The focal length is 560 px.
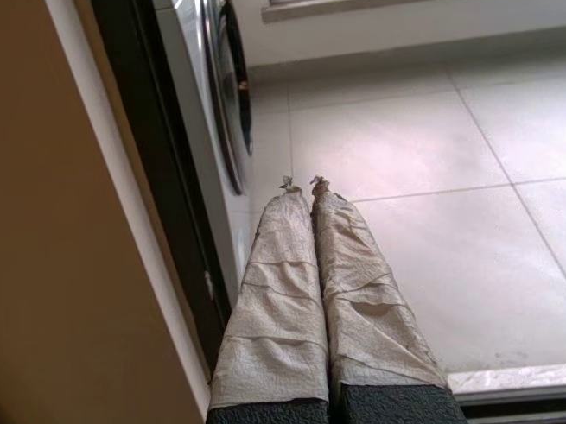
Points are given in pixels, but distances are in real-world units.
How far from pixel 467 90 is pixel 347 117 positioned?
16.44 inches

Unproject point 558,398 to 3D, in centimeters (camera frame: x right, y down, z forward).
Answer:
(48.8, 33.1, 99.6)

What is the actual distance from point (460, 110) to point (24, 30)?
67.13 inches

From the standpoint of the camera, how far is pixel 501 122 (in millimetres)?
1803

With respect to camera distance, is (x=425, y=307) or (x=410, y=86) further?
(x=410, y=86)

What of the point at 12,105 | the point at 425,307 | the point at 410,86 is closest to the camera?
the point at 12,105

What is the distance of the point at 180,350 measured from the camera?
0.597 meters

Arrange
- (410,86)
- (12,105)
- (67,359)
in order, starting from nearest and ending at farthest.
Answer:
1. (12,105)
2. (67,359)
3. (410,86)

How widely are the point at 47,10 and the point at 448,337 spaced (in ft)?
3.557

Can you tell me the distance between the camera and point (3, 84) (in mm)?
382

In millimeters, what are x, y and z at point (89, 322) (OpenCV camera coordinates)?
(-184, 105, 523)

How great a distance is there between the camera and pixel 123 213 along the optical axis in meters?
0.472

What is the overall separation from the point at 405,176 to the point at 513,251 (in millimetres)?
407

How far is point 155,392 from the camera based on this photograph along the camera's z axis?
60.6 centimetres

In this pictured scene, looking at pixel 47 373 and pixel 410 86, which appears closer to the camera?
pixel 47 373

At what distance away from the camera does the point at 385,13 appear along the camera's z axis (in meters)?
2.171

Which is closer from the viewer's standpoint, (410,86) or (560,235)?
(560,235)

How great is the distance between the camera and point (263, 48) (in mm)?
2247

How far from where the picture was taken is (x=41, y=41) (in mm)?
375

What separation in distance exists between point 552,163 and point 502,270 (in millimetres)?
454

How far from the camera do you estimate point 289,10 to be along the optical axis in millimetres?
2153

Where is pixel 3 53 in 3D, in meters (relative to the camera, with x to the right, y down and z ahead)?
(-0.186, -0.105, 0.372)

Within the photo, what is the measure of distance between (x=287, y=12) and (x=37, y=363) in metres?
1.875
